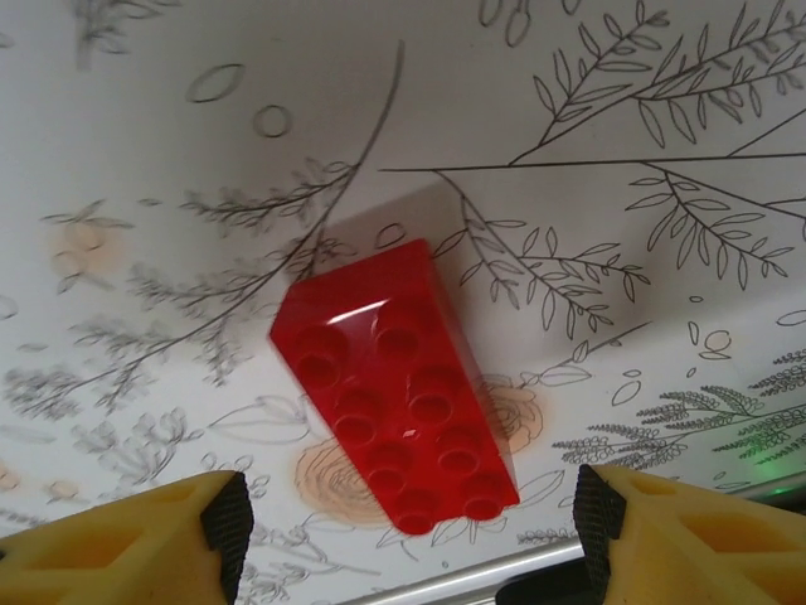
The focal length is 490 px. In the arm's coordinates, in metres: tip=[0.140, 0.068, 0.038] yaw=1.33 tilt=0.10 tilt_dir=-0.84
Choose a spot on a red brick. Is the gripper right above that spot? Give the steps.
Red brick: at (397, 385)
Spot straight below the gripper: (414, 448)
Offset right in the picture ≈ -0.003 m
Offset up in the picture ≈ 0.017 m
Picture right, in the arm's axes = (cos(yaw), sin(yaw)) = (cos(1.33), sin(1.33)) = (0.238, 0.971)
Picture up, in the arm's axes = (-sin(yaw), cos(yaw)) = (-0.971, 0.238)
Move = offset right × picture right + offset up × picture up = -0.003 × (0.238, 0.971) + 0.017 × (-0.971, 0.238) = (-0.017, 0.001) m
New position = tip + move = (0.140, 0.068) + (-0.017, 0.001) = (0.123, 0.069) m
Distance to move = √((-0.017)² + 0.001²) = 0.017 m
Lined up (within 0.02 m)? 0.017 < 0.02, so yes
